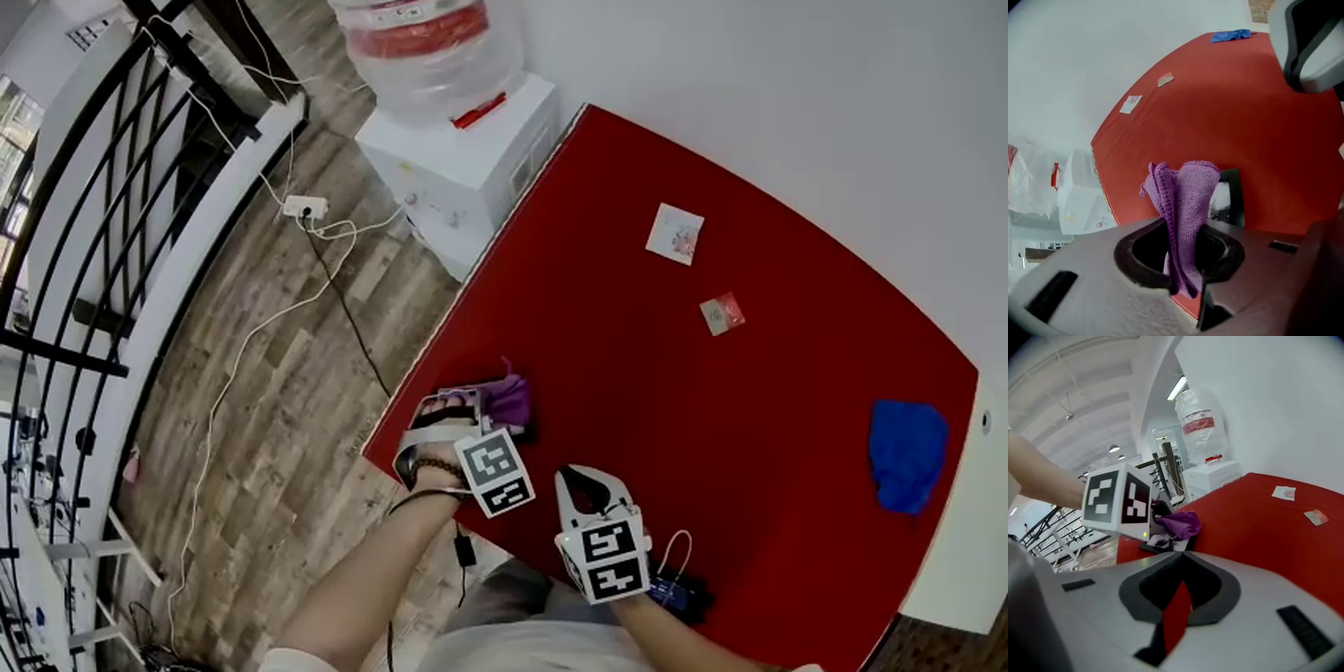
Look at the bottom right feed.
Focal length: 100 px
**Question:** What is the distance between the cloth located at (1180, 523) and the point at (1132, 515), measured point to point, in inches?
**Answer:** 5.0 in

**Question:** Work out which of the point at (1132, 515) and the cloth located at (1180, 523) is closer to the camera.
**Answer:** the point at (1132, 515)

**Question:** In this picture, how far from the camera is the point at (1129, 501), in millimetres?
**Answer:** 95 mm

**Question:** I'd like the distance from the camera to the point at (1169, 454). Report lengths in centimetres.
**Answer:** 183.3 cm

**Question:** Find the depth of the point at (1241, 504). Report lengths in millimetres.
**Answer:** 308 mm

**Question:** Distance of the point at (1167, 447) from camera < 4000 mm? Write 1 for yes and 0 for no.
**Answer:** 1

